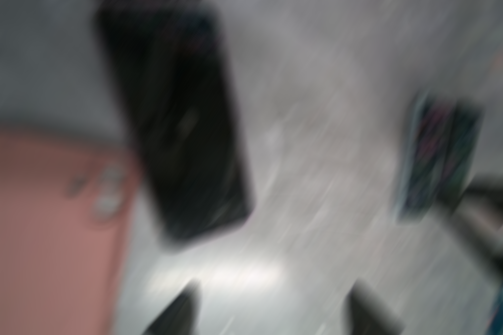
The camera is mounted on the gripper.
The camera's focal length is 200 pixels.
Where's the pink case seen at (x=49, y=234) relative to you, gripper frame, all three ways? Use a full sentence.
To touch the pink case seen at (x=49, y=234), the robot must shift its gripper 0.133 m to the left, 0.007 m up and 0.036 m forward.

